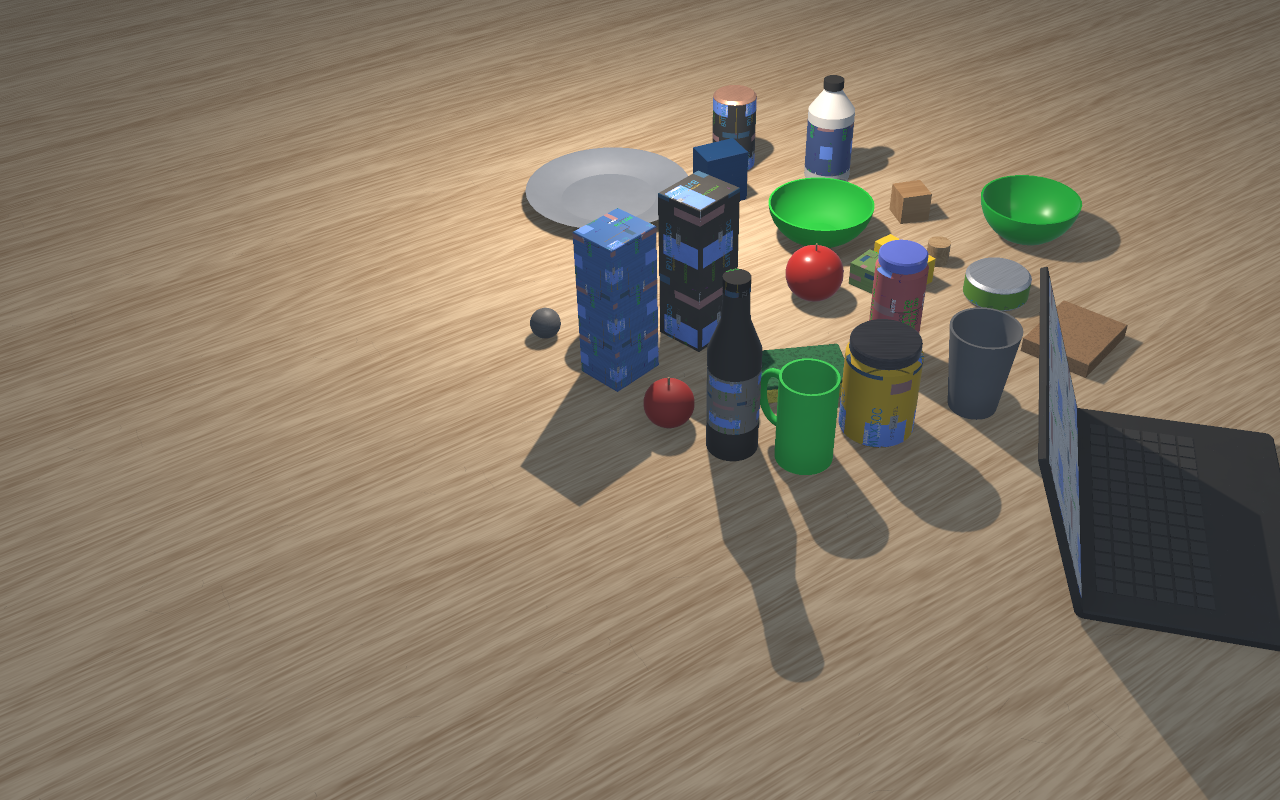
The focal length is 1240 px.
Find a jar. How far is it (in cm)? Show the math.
Pixel: (881, 383)
Opposite edges: (871, 446), (889, 319)
Size in pixels = sqrt((889 - 871)^2 + (446 - 319)^2) = 128 px
Actual size: about 14.6 cm
Distance from the camera = focal length * actual size / size in pixels = 1240 * 14.6 / 128 = 141.4 cm
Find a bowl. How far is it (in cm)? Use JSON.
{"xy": [1029, 207], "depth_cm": 179.9}
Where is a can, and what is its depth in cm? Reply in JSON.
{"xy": [997, 284], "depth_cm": 161.4}
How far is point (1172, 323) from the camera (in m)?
1.60
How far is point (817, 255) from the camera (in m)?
1.61
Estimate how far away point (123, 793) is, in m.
1.09
